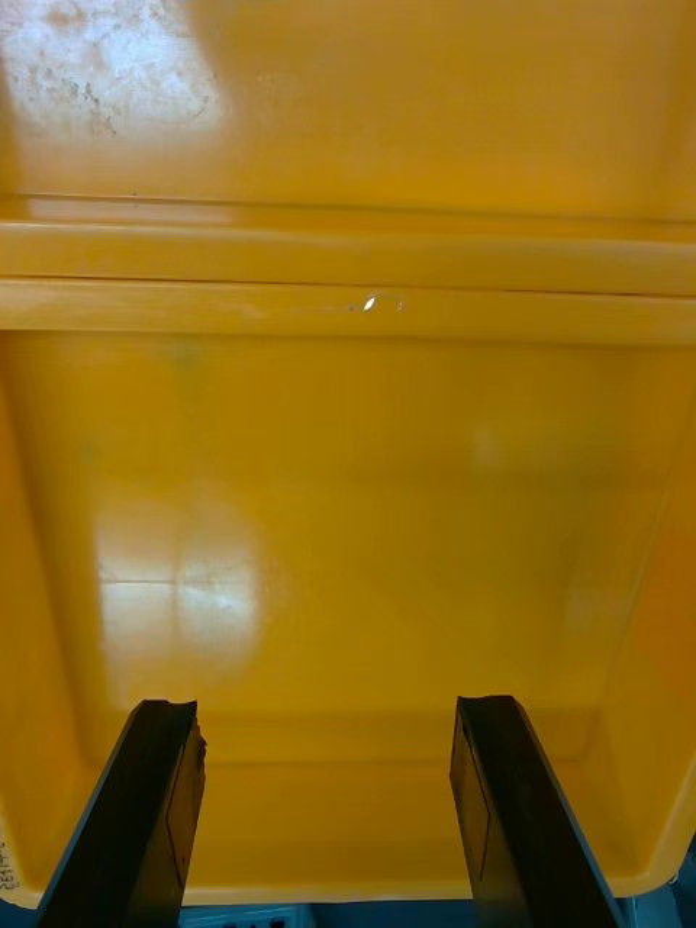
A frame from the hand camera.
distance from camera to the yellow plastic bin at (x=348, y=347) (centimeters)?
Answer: around 23.6 cm
